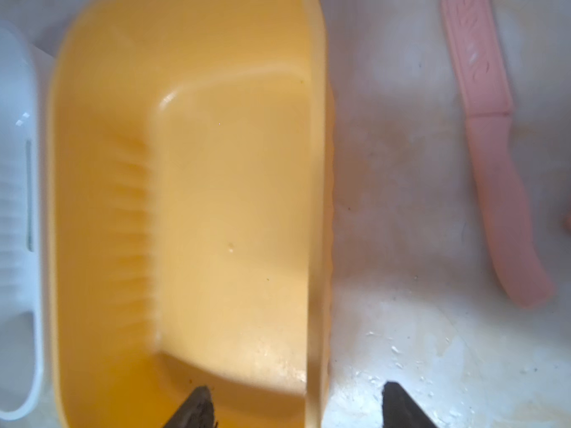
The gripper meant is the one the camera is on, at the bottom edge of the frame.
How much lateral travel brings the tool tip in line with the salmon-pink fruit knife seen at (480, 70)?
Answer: right 9.3 centimetres
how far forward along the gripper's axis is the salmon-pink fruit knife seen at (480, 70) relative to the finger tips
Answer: 10.2 centimetres
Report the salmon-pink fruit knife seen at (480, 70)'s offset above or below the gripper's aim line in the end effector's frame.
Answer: up 9.9 centimetres
